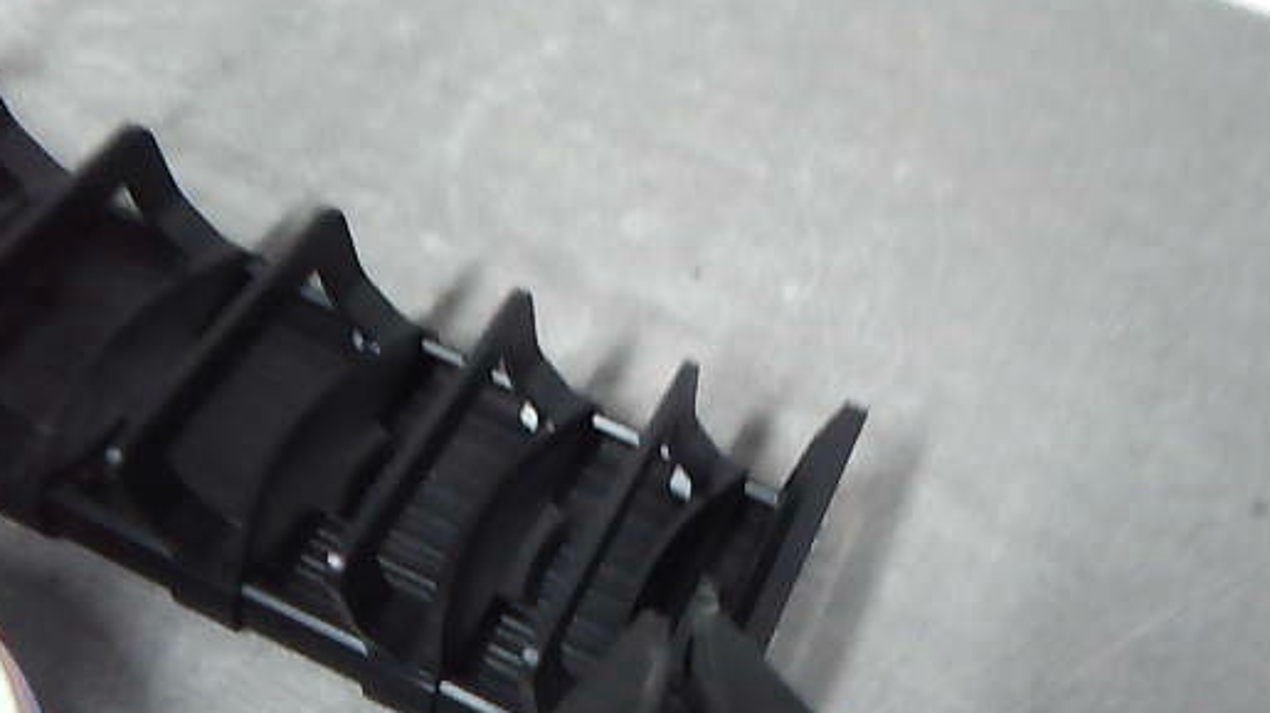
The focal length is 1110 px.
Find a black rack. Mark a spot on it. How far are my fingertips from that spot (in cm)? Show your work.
Where the fingertips would meet: at (684, 648), depth ≈ 12.3 cm
Black rack: at (198, 408), depth ≈ 31.7 cm
Ahead = object depth - fingertip depth = 31.7 - 12.3 = 19.4 cm
Right of the fingertips ≈ -13.7 cm
Down from the fingertips ≈ -2.2 cm
Distance = √(ahead² + right² + down²) = √(19.4² + (-13.7)² + (-2.2)²) = 23.9 cm
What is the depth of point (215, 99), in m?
0.47
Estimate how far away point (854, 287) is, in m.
0.44
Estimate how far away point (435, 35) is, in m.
0.50
